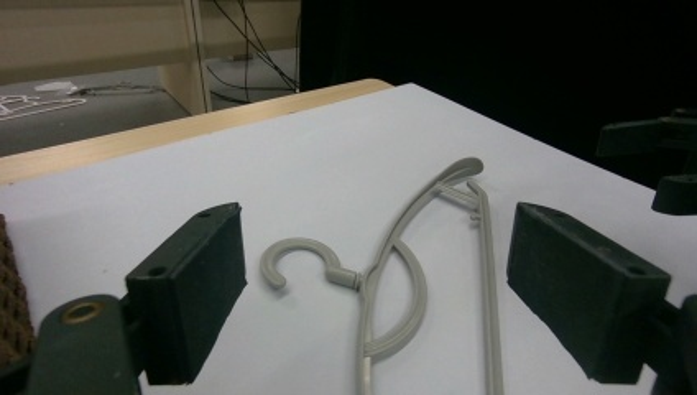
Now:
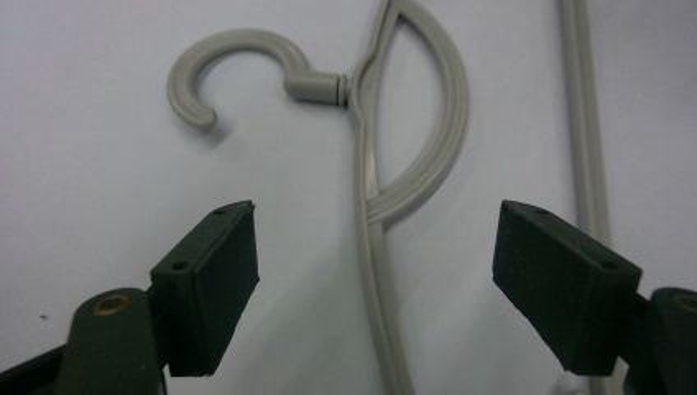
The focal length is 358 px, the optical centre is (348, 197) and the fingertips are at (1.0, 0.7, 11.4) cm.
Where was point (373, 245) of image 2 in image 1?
[364, 368]
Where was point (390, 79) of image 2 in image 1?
[384, 280]
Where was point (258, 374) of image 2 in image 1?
out of view
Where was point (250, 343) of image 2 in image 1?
out of view
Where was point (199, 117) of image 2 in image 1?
[276, 280]
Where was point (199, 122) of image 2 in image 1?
[276, 283]
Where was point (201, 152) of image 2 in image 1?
[271, 300]
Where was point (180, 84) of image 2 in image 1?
[268, 259]
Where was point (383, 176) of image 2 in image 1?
[375, 333]
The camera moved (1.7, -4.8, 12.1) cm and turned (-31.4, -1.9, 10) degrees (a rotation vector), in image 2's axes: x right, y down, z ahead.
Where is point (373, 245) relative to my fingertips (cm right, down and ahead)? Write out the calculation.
In image 1: (364, 368)
Lens distortion: small
Without the rotation = (364, 368) rotated by (31.4, 1.9, -10) degrees = (385, 155)
Parallax in y = 155 − 245 = -90 px
Pixels from centre = 155 − 197 = -42 px
Depth = (focal length × move down − pixels from centre × move ahead) ÷ parallax = (358 × (-4.8) − (-42) × 12.1) ÷ (-90) = (-1718.4 − (-508.2)) ÷ (-90) = -1210.2 ÷ (-90) = 13.4 cm
Right of the camera = (x − centre x) × depth ÷ focal length = (373 − 348) × 13.4 ÷ 358 = 0.9 cm
Down from the camera = (y − centre y) × depth ÷ focal length = (245 − 197) × 13.4 ÷ 358 = 1.8 cm
Offset = (right, down, depth) − fingertips = (0.9, 1.8, 13.4) − (1.0, 0.7, 11.4) = (-0.1, 1.1, 2.0) cm
Between the fingers? no
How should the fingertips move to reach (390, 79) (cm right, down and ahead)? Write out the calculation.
In image 1: (384, 280)
Lens distortion: small
Without the rotation = (384, 280) rotated by (31.4, 1.9, -10) degrees = (394, 70)
Parallax in y = 70 − 79 = -9 px, too small to triangulate
Depth ≈ 17.4 cm
Right of the camera = (x − centre x) × depth ÷ focal length = (390 − 348) × 17.4 ÷ 358 = 2.0 cm
Down from the camera = (y − centre y) × depth ÷ focal length = (79 − 197) × 17.4 ÷ 358 = -5.7 cm
Offset = (right, down, depth) − fingertips = (2.0, -5.7, 17.4) − (1.0, 0.7, 11.4) = (1.0, -6.4, 6.0) cm
Between the fingers? no
